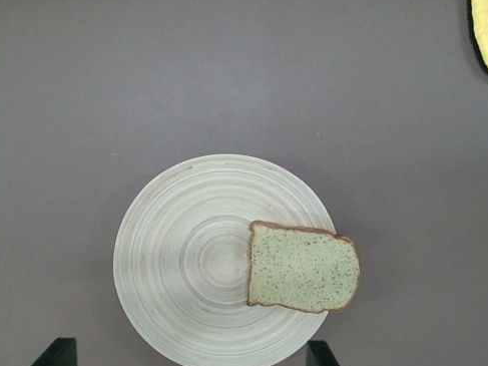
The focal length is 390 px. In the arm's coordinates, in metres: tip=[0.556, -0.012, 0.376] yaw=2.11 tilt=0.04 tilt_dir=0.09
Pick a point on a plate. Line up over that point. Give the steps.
Plate: pixel (181, 249)
Going straight down, the gripper lands at: (215, 212)
Gap right in the picture: about -0.047 m
Gap up in the picture: about -0.051 m
Picture right, in the arm's axes = (cos(yaw), sin(yaw)) = (cos(2.11), sin(2.11)) = (-0.513, 0.858)
Picture up, in the arm's axes = (-sin(yaw), cos(yaw)) = (-0.858, -0.513)
Move = gap right * picture right + gap up * picture up = -0.047 * (-0.513, 0.858) + (-0.051) * (-0.858, -0.513) = (0.068, -0.014) m
Goal = tip + move = (0.556, -0.012) + (0.068, -0.014) = (0.624, -0.026) m
Distance to move = sqrt(0.068^2 + (-0.014)^2) = 0.069 m
Lined up to begin with (within 0.02 m)? 0.069 >= 0.02, so no
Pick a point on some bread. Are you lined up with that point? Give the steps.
Bread: pixel (305, 269)
Going straight down, the gripper lands at: (215, 212)
Gap right in the picture: about 0.116 m
Gap up in the picture: about -0.071 m
Picture right, in the arm's axes = (cos(yaw), sin(yaw)) = (cos(2.11), sin(2.11)) = (-0.513, 0.858)
Picture up, in the arm's axes = (-sin(yaw), cos(yaw)) = (-0.858, -0.513)
Move = gap right * picture right + gap up * picture up = 0.116 * (-0.513, 0.858) + (-0.071) * (-0.858, -0.513) = (0.001, 0.136) m
Goal = tip + move = (0.556, -0.012) + (0.001, 0.136) = (0.557, 0.124) m
Distance to move = sqrt(0.001^2 + 0.136^2) = 0.136 m
Lined up (within 0.02 m)? 0.136 >= 0.02, so no
